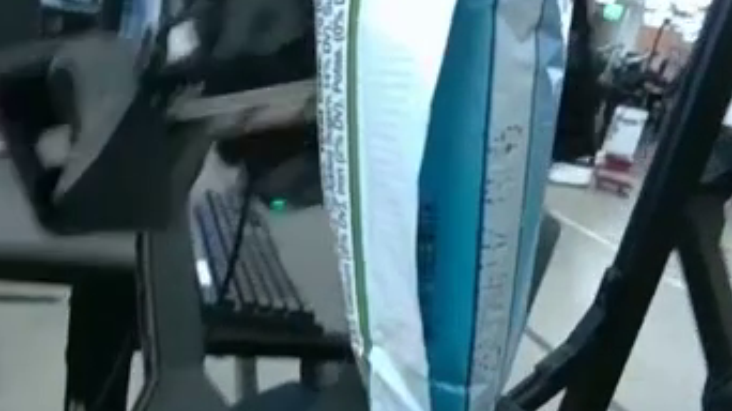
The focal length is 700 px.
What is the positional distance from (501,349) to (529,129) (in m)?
0.024

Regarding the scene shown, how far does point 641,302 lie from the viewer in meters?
0.574

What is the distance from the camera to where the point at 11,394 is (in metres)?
1.944

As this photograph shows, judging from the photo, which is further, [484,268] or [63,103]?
[63,103]

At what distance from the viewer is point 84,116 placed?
20.5 cm

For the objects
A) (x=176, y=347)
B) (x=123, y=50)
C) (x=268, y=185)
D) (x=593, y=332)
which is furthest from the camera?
(x=593, y=332)

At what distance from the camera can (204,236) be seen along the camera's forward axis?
3.172 feet

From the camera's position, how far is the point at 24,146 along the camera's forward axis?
221 millimetres

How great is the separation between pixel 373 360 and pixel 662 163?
51.7 centimetres

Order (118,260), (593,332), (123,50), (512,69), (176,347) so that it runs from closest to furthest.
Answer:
(512,69) < (123,50) < (176,347) < (593,332) < (118,260)

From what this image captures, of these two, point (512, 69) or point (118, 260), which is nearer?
point (512, 69)

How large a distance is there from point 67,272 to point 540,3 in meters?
0.742

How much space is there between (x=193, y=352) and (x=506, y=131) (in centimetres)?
47.7

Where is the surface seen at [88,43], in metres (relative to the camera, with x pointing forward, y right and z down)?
(0.213, -0.084, -0.049)

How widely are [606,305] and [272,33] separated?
0.447 metres

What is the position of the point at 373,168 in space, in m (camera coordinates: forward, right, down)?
(0.071, 0.001, -0.004)

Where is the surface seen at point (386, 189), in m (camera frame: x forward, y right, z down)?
(0.071, 0.002, -0.001)

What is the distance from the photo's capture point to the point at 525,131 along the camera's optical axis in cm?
6.7

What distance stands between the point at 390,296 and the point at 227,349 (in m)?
0.769

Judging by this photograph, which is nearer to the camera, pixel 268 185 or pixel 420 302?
pixel 420 302

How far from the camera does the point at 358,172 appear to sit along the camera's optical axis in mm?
73

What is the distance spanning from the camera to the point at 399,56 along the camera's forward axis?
0.066 metres

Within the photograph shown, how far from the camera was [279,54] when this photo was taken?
0.218 m
